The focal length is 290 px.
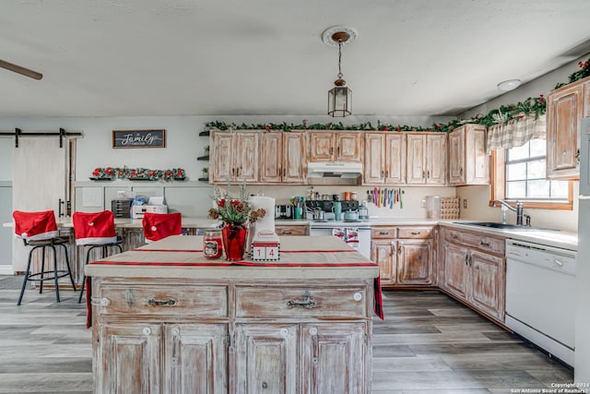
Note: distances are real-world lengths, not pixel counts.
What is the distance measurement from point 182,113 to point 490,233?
14.8 feet

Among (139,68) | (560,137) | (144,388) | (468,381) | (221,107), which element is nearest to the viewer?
(144,388)

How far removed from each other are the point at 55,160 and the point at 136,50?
336cm

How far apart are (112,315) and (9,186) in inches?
202

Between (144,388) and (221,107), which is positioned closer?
(144,388)

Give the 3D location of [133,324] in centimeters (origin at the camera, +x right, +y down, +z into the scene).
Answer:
(-81, 63, 143)

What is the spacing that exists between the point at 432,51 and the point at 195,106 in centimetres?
316

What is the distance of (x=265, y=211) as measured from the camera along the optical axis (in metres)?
1.57

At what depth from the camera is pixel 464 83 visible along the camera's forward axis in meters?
3.35

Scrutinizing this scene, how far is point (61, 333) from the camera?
2.65 m

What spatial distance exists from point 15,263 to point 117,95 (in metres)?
3.37

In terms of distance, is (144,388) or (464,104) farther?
(464,104)

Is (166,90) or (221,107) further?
(221,107)

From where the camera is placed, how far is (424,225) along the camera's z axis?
3959 mm

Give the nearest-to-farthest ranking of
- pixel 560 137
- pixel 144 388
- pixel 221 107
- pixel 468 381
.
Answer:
pixel 144 388 < pixel 468 381 < pixel 560 137 < pixel 221 107

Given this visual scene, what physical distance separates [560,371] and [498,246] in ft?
3.52

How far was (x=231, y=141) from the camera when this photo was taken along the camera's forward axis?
4.26m

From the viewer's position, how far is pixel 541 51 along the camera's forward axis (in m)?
2.59

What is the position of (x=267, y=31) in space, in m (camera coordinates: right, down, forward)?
(-0.22, -1.32, 2.29)

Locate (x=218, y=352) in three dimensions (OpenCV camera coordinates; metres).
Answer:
(-0.38, 0.77, 1.42)

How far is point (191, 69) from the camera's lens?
2979 millimetres

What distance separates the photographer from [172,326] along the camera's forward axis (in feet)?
4.67

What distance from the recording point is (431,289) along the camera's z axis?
399 cm
